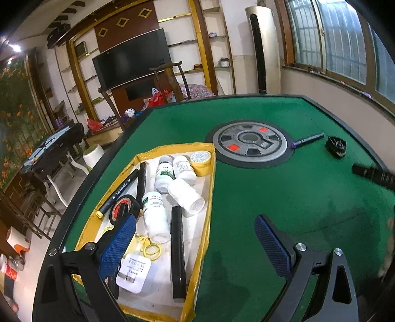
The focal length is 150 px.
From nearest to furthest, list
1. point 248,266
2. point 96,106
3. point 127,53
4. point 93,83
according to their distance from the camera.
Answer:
point 248,266 → point 127,53 → point 93,83 → point 96,106

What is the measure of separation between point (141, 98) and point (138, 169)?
230.5 cm

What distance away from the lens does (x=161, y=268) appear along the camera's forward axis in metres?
0.16

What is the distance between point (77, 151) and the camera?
2111 millimetres

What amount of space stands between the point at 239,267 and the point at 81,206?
1.136ft

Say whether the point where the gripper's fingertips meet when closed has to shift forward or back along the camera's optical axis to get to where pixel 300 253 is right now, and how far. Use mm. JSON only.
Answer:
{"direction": "back", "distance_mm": 76}

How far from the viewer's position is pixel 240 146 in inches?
13.19

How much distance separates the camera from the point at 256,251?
0.533 ft

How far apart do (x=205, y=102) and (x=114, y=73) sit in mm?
2087

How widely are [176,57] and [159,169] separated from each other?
223.9 cm

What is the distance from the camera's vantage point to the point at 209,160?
26.6 cm

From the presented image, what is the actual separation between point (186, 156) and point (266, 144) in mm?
192

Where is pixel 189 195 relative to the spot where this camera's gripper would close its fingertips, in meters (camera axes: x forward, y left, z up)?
(0.085, 0.007, -0.002)

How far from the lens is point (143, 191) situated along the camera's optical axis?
0.874 ft

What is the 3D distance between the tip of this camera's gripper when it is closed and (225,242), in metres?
0.09

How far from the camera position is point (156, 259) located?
17.3cm

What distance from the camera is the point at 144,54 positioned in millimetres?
1603

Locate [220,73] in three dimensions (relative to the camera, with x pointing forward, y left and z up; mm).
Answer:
(1886, -381, 1426)

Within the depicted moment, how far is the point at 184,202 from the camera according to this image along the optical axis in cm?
21.3

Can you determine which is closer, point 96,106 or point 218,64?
point 218,64

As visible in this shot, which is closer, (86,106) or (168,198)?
(168,198)

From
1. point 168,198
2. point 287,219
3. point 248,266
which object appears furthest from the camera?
point 168,198

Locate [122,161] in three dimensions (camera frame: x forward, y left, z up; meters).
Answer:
(0.389, 0.203, 0.025)

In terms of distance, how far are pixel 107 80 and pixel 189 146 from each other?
8.208 ft

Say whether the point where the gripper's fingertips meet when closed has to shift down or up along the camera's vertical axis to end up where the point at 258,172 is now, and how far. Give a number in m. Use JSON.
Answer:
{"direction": "up", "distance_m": 0.031}

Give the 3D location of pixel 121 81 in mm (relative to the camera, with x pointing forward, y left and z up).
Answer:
(1876, 1159, 1393)

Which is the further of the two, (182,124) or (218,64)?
(218,64)
